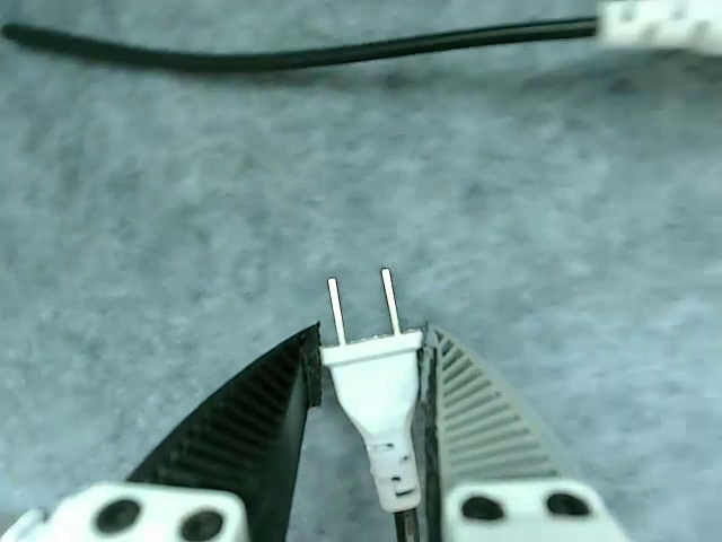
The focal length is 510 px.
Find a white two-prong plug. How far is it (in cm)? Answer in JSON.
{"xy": [378, 390], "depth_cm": 11.5}
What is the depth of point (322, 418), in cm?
11.9
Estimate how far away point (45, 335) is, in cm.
12.0
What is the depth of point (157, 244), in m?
0.111
